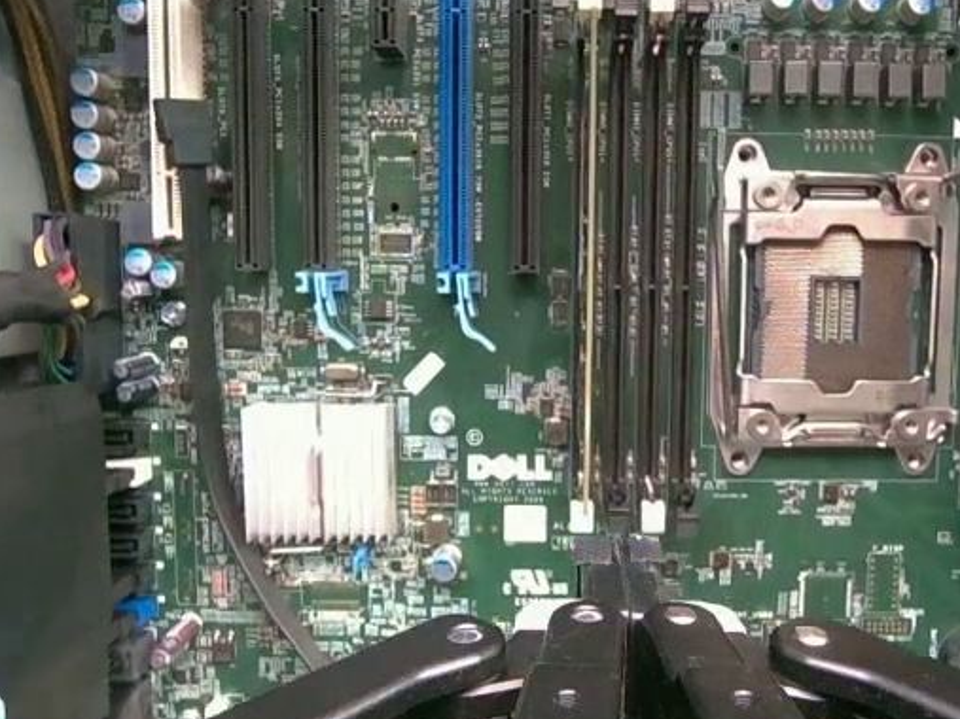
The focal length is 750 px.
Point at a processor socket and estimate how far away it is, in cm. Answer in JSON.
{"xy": [830, 271], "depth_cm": 22.7}
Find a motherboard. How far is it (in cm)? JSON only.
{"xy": [608, 239], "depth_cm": 22.6}
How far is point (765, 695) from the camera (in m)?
0.09
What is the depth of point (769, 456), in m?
0.23
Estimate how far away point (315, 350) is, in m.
0.23
